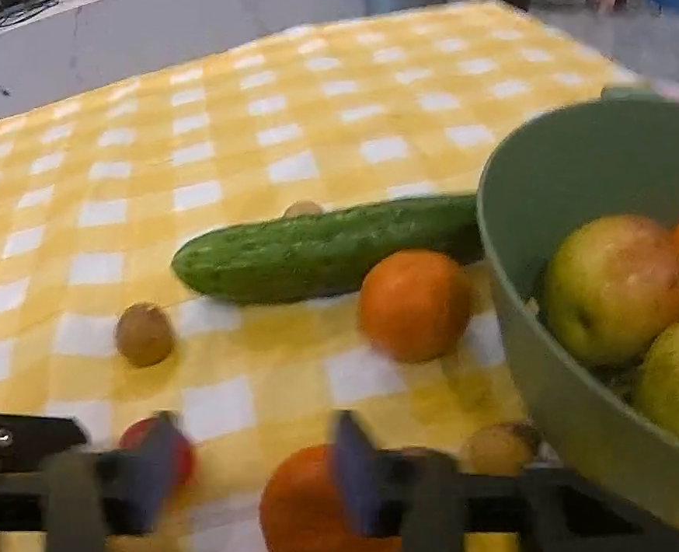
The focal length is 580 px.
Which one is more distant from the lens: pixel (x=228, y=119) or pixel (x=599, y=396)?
As for pixel (x=228, y=119) and pixel (x=599, y=396), the farther away is pixel (x=228, y=119).
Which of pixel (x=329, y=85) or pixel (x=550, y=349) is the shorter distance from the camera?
In this photo, of pixel (x=329, y=85) and pixel (x=550, y=349), the one closer to the camera is pixel (x=550, y=349).
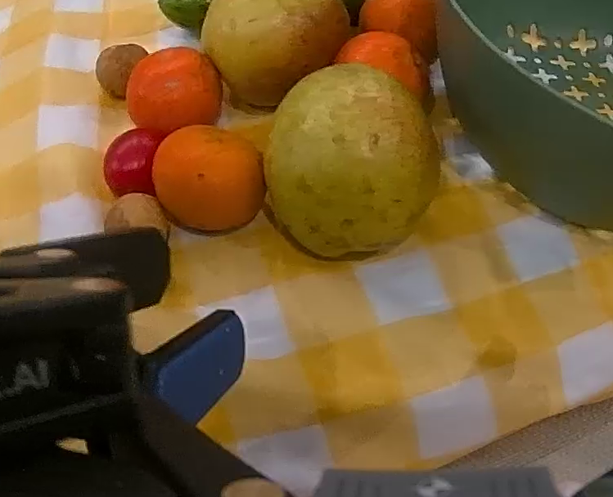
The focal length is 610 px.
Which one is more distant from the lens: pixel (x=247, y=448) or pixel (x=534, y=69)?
As for pixel (x=247, y=448) and pixel (x=534, y=69), the farther away is pixel (x=534, y=69).
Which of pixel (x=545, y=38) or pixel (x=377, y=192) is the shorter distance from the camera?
In this photo, of pixel (x=545, y=38) and pixel (x=377, y=192), the one closer to the camera is pixel (x=377, y=192).
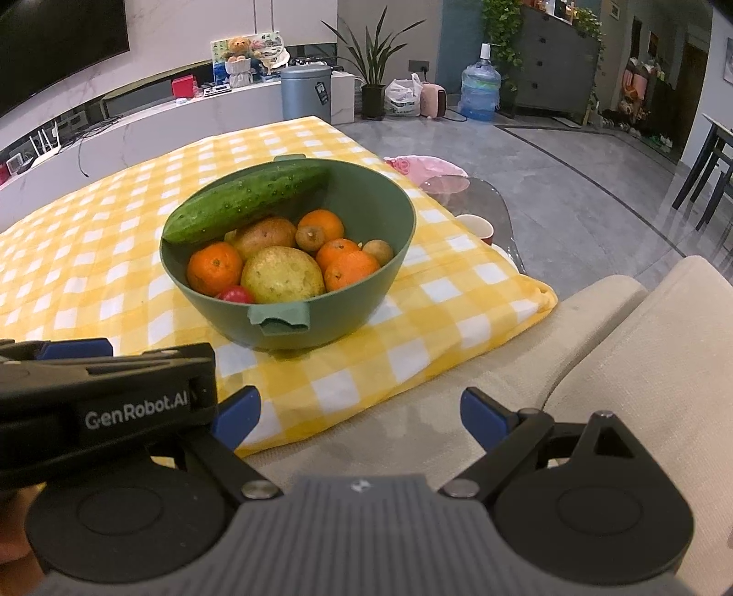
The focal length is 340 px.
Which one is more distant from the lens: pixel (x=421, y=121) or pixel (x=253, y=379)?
As for pixel (x=421, y=121) and pixel (x=253, y=379), the farther away is pixel (x=421, y=121).
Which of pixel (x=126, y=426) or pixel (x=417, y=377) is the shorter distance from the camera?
In this photo, of pixel (x=126, y=426) and pixel (x=417, y=377), the one closer to the camera is pixel (x=126, y=426).
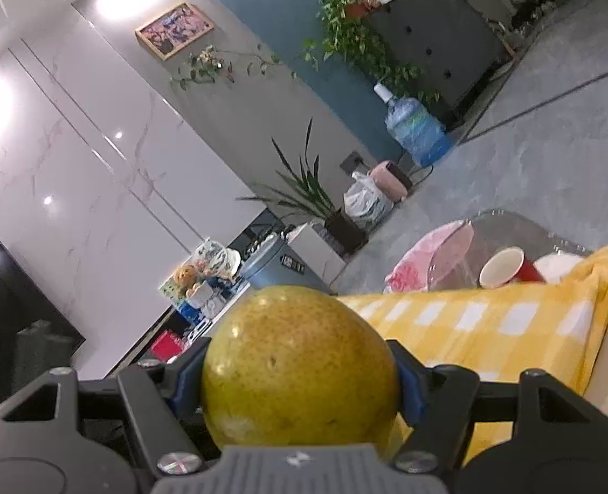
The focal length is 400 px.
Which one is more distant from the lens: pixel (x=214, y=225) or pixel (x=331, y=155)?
As for pixel (x=214, y=225) and pixel (x=331, y=155), the farther away is pixel (x=331, y=155).
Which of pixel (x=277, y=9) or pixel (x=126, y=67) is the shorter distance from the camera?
In this photo, of pixel (x=277, y=9) and pixel (x=126, y=67), the one closer to the camera is pixel (x=126, y=67).
